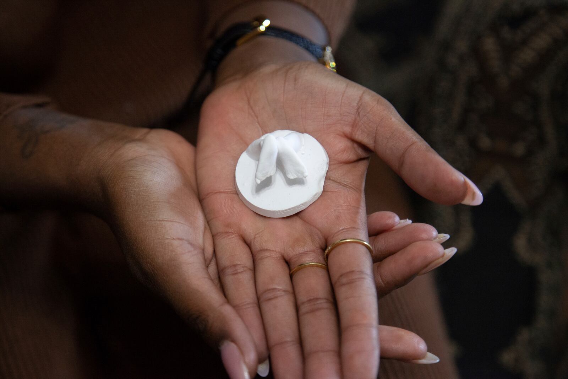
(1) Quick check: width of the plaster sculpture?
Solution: Close to 3.8 cm.
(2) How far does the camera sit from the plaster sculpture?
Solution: Approximately 24.8 cm.
